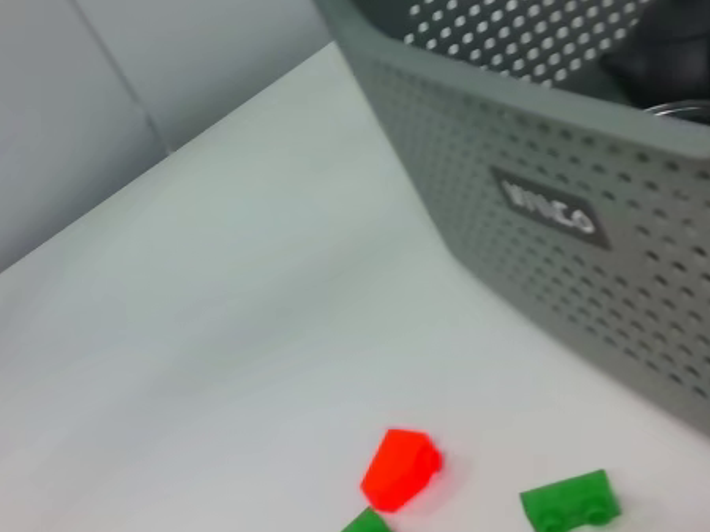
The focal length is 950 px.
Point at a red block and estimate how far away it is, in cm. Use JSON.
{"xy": [407, 458], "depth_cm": 39.5}
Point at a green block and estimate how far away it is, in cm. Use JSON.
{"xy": [582, 501], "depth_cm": 34.5}
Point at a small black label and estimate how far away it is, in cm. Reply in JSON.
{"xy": [554, 209], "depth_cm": 33.0}
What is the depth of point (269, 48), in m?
0.838
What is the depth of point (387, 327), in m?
0.488
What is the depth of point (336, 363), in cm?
48.5
